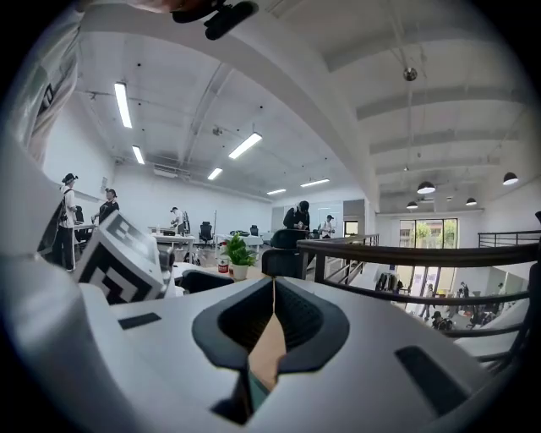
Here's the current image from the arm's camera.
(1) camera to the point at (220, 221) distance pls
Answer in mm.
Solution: 5862
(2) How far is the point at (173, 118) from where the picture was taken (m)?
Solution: 2.210
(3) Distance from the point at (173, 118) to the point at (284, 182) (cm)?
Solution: 555.3
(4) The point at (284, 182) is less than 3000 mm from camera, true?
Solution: No
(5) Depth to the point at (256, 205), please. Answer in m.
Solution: 6.910
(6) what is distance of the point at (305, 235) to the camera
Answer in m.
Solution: 1.061
